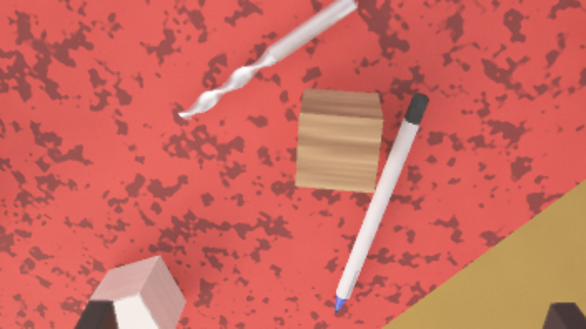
Does the ray from the fingers go within 1 inch of the block at pixel 338,140?
yes
Quick one: lateral offset from the jaws to the drill bit (inches)?
0.5 inches left, more or less.
State the lateral offset of the pen with respect to the gripper tips. In inches, please.
About 1.3 inches right, I think.
What distance lies between the block at pixel 144,303 and the tips of the gripper (inches)?
About 5.9 inches from the block at pixel 144,303.
How much do the fingers need to go left or right to get in line with point 257,130 (inches)?
Roughly 0.8 inches left for point 257,130.
State whether point 393,196 appears left or right of the gripper.
Going by the photo, right.
what is distance of the block at pixel 338,140 to the camera
In inches, please.
It's roughly 7.6 inches from the lens.
